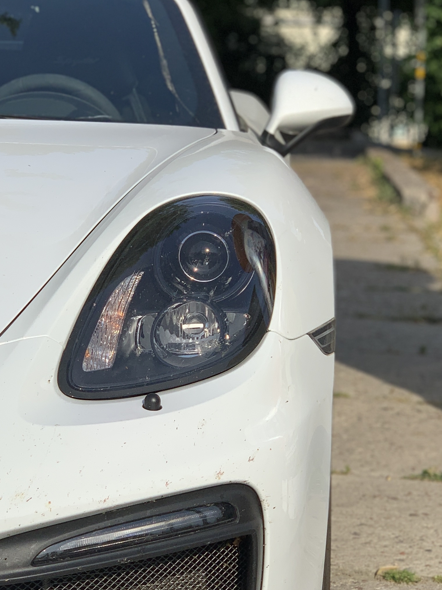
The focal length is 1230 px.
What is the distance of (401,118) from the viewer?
20.2 meters

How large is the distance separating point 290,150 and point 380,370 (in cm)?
173

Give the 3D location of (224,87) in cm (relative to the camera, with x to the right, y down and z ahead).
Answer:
(1, -48, 282)

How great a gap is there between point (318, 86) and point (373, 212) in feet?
22.1

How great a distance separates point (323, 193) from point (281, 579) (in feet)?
30.8

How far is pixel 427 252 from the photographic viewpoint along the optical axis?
7.67m

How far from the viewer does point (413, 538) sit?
3016mm

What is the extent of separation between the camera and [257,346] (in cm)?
184

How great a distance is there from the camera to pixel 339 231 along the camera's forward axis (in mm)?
8608

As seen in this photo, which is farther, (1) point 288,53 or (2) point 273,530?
(1) point 288,53

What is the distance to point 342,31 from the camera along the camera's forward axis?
2188 cm

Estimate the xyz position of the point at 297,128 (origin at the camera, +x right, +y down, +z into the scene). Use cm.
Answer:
(19, -41, 302)

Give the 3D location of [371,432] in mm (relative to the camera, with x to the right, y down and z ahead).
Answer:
(479, 439, 3924)

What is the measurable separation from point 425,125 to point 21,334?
1819 cm

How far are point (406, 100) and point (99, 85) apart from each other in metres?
17.7

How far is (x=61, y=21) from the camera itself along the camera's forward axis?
2.92m

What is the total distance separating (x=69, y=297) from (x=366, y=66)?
20.4m

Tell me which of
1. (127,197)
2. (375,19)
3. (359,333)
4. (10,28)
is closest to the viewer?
(127,197)

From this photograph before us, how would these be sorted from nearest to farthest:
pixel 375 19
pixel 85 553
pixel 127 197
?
pixel 85 553, pixel 127 197, pixel 375 19

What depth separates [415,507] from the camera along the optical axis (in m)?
3.25

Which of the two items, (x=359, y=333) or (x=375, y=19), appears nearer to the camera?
(x=359, y=333)

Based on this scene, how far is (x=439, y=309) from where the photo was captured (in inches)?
232
